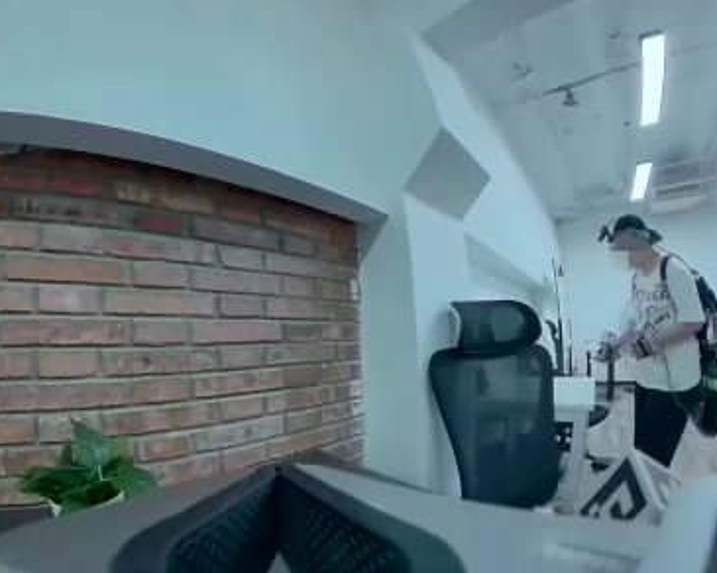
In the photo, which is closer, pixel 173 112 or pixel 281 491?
pixel 281 491

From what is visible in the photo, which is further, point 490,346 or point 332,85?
point 490,346

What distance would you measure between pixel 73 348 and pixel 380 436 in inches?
32.24

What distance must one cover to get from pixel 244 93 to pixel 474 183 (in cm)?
79.4

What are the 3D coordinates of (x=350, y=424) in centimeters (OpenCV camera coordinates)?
(-0.8, 40.6, 83.3)

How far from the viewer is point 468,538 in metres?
0.058

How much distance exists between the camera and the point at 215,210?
604mm

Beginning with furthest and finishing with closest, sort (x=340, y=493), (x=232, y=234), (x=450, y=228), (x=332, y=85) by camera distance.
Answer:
(x=450, y=228) → (x=332, y=85) → (x=232, y=234) → (x=340, y=493)

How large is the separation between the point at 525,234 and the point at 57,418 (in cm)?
258.8

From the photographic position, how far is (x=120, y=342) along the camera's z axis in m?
0.410

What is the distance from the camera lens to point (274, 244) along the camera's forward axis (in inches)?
28.18

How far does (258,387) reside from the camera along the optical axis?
2.030 ft

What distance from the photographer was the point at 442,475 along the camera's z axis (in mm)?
827

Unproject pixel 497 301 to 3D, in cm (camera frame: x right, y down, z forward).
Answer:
(45.7, 4.2, 98.7)

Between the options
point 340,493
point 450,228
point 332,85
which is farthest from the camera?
point 450,228

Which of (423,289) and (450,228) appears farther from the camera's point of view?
(450,228)

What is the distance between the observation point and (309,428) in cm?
71.5

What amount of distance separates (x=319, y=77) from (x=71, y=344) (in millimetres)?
893

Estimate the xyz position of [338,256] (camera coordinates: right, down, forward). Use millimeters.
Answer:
(-56, -91, 891)

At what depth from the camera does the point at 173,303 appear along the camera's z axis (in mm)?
503

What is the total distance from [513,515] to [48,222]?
659 mm

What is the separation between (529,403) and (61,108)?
136.2cm

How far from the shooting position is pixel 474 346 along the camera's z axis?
2.803 feet
